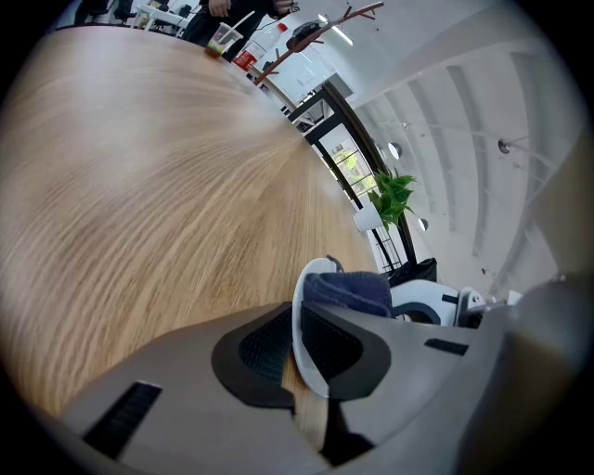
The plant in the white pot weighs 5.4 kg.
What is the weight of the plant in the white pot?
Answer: 5.4 kg
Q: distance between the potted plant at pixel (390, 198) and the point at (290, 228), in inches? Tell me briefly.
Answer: Close to 17.3 inches.
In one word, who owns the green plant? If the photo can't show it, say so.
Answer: Unknown
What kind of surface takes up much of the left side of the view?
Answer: It is a tabletop with a light brown wood grain.
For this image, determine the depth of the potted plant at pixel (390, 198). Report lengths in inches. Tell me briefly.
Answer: Close to 16.7 inches.
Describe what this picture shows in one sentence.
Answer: A tilted fisheye view shows a gripper holding a dark blue cloth-like item, with a wood-grain table, a green plant in a white pot, a bottle and part of a person in a bright room.
